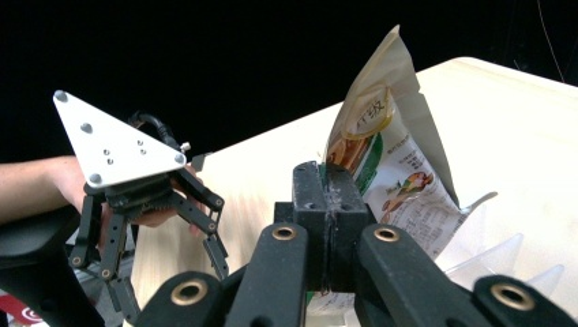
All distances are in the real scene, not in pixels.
The vector from the point at column 60, row 166 to the point at column 563, row 138 has a length of 53.2 centimeters.
The camera is separated from the point at column 60, row 166 by 29.3 centimeters.
The camera sees the point at column 475, row 124 at a depth of 38.2 centimeters.
The range from the camera to the point at column 505, row 121 is 37.1 centimeters.
From where the picture was taken, the point at column 353, row 67 is about 108.4 centimeters away.
From where the picture was taken, the point at column 514, row 19 is about 112.9 centimeters away.
Straight-line distance, the point at column 475, row 124 to the point at column 509, row 175: 10.0 centimeters.
